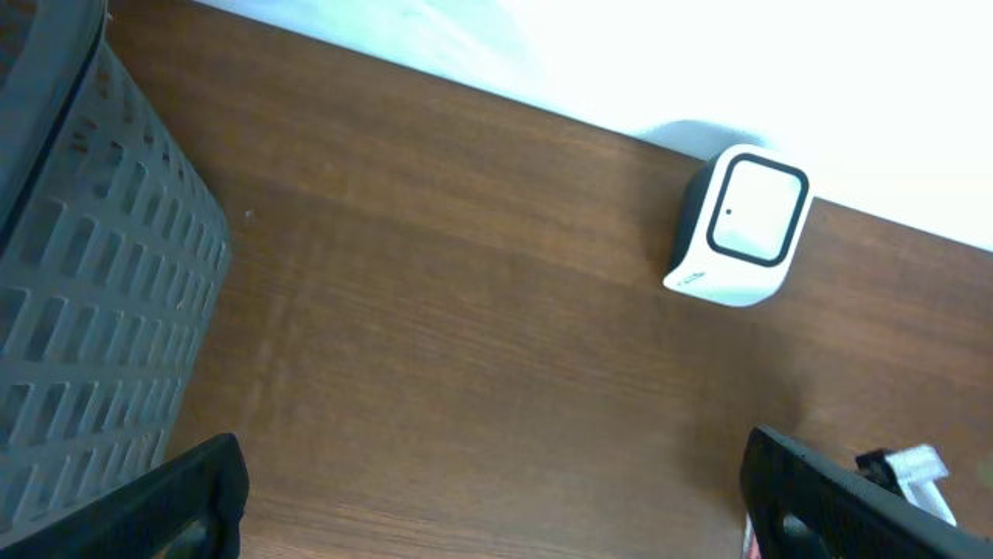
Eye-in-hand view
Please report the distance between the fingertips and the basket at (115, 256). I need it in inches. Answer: approximately 10.0 in
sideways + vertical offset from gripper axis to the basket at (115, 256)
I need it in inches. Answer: 7.6 in to the left, then 1.1 in down
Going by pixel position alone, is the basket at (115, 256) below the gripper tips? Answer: no
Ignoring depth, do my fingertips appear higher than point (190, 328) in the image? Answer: no
